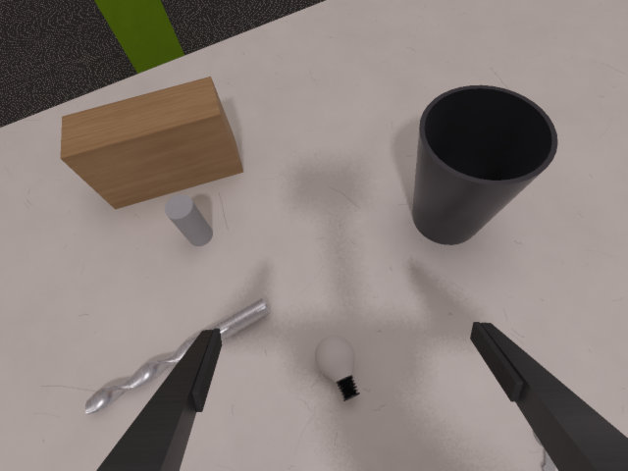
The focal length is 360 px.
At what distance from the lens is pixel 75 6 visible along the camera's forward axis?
2.095 m

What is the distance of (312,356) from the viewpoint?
0.832 ft

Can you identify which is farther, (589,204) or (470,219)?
(589,204)

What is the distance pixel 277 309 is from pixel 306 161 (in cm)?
14.0

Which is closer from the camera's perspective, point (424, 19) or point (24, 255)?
point (24, 255)

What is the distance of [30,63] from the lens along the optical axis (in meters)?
1.878

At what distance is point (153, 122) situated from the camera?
27.2cm

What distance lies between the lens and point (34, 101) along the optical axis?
5.698 feet

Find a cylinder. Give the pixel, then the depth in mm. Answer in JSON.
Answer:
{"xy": [188, 220], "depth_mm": 267}

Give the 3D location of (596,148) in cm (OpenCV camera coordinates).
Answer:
(24.6, -7.6, 31.5)

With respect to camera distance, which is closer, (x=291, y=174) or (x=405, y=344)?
(x=405, y=344)

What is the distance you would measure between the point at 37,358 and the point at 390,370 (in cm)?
25.7

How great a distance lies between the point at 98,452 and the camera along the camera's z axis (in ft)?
0.774

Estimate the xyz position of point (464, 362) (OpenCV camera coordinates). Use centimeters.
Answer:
(10.2, 8.6, 24.4)

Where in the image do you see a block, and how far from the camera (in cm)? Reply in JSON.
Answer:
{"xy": [151, 143], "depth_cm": 27.5}

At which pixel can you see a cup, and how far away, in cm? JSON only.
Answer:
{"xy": [478, 149], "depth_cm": 26.2}

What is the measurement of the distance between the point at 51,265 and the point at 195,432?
0.619ft

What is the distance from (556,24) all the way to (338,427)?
462 mm

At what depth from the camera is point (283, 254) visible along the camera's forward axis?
0.292m

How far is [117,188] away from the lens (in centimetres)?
30.4
